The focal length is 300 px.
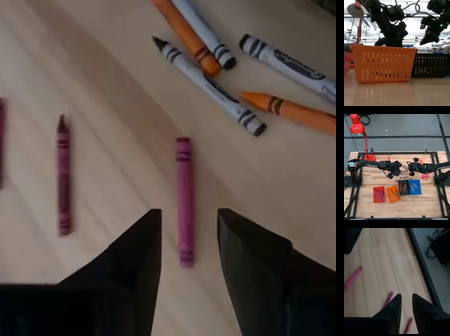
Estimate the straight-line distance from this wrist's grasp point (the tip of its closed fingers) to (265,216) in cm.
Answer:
7.4

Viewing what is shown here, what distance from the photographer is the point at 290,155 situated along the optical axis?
16.1 centimetres

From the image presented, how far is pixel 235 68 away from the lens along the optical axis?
17.3cm

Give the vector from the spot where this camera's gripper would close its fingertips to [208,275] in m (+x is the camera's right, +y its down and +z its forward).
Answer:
(0.015, 0.046, 0.074)

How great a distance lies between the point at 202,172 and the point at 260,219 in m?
0.044

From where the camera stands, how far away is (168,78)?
7.58 inches

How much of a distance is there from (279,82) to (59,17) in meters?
0.174

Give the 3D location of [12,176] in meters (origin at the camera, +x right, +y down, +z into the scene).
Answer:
(-0.135, 0.007, 0.261)

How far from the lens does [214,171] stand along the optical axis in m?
0.181

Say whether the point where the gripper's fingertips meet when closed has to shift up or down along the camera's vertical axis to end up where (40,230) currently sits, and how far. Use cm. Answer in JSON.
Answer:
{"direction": "down", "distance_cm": 3.1}

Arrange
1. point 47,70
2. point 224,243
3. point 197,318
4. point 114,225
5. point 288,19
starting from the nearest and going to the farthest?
1. point 224,243
2. point 288,19
3. point 197,318
4. point 114,225
5. point 47,70

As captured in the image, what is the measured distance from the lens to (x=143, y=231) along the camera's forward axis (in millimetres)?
83

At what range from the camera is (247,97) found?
0.166 metres

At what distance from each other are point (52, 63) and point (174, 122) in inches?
4.63

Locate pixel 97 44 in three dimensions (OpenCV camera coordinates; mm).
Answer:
(-51, -89, 217)

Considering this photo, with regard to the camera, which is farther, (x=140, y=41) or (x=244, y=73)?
(x=140, y=41)

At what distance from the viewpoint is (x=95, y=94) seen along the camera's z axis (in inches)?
8.61

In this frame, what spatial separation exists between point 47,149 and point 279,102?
177mm

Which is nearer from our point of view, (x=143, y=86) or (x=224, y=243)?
(x=224, y=243)

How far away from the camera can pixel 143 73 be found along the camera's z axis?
0.659 ft

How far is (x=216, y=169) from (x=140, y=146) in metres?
0.055

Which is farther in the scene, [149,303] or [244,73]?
[244,73]

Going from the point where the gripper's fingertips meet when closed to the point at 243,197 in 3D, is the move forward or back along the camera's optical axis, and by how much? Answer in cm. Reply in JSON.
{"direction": "forward", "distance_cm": 6.4}

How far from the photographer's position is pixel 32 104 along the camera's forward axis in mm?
248

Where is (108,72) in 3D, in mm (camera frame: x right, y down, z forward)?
(-42, -67, 213)

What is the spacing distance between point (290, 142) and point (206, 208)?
0.061m

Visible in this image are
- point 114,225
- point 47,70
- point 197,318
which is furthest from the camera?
point 47,70
